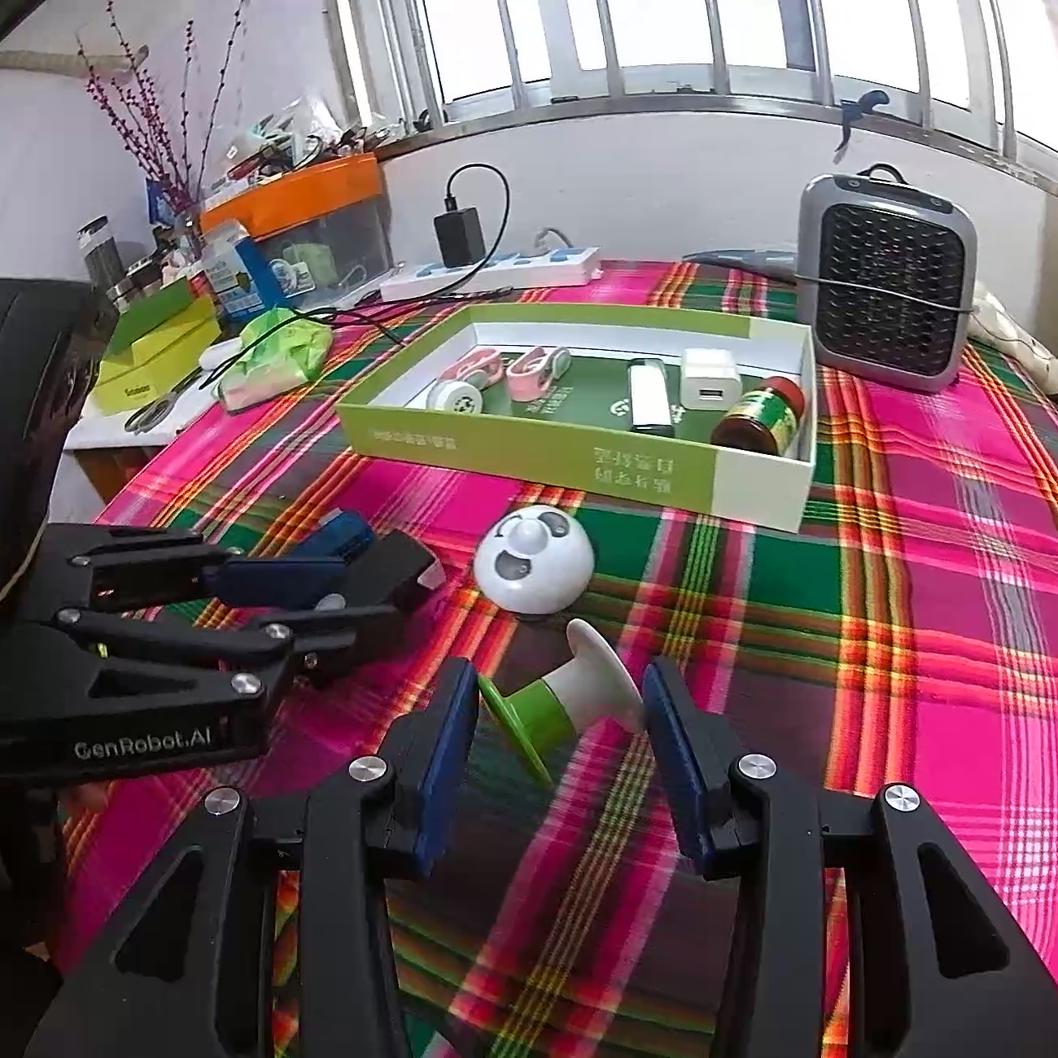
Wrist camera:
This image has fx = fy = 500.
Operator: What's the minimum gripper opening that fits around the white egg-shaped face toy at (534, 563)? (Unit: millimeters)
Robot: 39
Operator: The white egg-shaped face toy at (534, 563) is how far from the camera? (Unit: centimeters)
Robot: 17.1
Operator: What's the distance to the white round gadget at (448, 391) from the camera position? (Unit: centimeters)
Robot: 25.0
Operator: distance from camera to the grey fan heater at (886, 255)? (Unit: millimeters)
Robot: 202
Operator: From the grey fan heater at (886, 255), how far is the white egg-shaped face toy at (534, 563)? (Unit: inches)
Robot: 10.3
